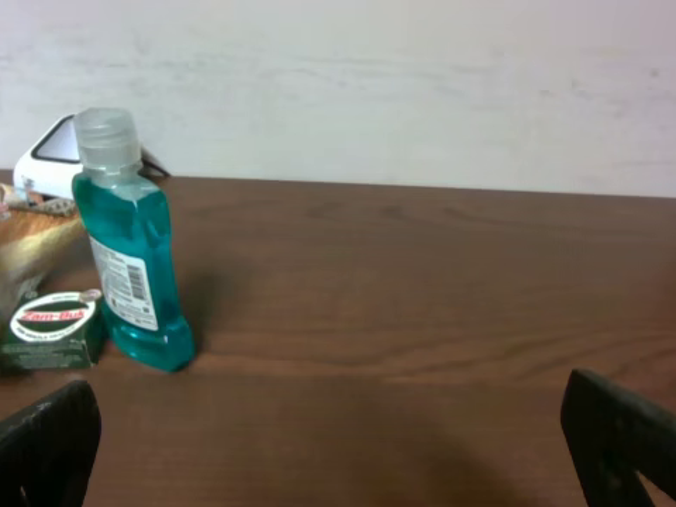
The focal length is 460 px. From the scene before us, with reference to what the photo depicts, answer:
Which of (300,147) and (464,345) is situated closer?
(464,345)

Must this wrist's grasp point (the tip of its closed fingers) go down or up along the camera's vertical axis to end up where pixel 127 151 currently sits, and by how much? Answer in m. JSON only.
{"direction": "up", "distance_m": 0.091}

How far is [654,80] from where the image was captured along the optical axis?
56.5 cm

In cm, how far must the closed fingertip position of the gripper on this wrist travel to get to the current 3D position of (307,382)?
23.0

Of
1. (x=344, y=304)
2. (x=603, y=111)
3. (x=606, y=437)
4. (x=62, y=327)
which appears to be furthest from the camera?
(x=603, y=111)

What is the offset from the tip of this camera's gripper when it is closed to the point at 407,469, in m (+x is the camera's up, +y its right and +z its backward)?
(-0.091, 0.044, -0.172)

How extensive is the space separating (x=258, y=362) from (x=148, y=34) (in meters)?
0.415

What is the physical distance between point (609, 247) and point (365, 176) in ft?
0.979

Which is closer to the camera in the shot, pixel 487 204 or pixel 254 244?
pixel 254 244

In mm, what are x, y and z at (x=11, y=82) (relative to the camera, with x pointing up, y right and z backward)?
(209, -398, -536)

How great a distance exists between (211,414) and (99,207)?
0.474 ft

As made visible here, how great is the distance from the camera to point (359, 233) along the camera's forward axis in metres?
0.506

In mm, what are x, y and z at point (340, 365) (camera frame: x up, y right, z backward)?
(-82, 1, -334)

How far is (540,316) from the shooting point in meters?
0.400

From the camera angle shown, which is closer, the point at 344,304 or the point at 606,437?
the point at 606,437

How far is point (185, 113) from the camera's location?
564mm

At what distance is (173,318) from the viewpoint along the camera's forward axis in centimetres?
30.1

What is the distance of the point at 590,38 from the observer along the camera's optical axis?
53.8cm

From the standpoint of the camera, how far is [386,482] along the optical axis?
25.9 centimetres

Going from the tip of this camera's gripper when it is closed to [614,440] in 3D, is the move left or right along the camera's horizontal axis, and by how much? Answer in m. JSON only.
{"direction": "right", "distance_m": 0.052}

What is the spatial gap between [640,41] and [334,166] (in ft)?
1.269

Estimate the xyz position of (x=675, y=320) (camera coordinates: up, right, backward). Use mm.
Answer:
(-58, 294, -408)

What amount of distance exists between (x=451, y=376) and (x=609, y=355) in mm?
133

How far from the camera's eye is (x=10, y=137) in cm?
57.0

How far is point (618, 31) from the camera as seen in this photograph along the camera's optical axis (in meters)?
0.535

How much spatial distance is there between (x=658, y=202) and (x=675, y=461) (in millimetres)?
690

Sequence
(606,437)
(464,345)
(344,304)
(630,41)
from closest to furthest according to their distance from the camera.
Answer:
(606,437) → (464,345) → (344,304) → (630,41)
